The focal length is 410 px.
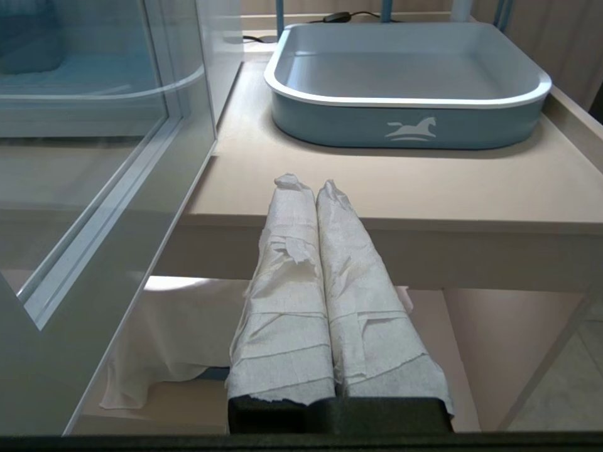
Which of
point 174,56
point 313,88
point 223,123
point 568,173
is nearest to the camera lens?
point 174,56

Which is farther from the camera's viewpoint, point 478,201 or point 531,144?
point 531,144

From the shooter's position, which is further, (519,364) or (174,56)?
(519,364)

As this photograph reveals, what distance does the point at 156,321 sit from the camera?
69.1 cm

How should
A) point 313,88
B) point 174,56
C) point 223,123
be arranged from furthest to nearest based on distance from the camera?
point 313,88 → point 223,123 → point 174,56

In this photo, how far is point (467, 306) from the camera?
2.688 ft

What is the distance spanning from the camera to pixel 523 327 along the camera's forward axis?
0.608 m

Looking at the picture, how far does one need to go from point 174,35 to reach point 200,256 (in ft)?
0.729

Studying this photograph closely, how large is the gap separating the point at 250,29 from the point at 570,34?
0.709 metres

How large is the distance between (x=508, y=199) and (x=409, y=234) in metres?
0.107

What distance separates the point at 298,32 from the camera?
2.396 feet

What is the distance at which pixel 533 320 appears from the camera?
582 millimetres

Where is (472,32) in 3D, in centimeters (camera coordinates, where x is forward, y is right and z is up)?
(71.7, 29.3, 33.5)

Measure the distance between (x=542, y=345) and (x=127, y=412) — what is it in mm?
706

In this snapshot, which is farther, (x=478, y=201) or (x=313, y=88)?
(x=313, y=88)

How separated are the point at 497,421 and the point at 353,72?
2.033 feet

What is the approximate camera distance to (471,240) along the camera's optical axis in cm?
41.1

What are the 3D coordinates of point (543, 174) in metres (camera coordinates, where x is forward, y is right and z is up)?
(0.452, 0.260, 0.056)

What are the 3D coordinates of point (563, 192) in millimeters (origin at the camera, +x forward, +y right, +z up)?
(426, 264, 34)

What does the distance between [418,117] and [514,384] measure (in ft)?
1.449

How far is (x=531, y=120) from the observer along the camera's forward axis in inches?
19.20

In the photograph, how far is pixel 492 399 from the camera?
0.699 m

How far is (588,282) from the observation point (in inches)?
17.88
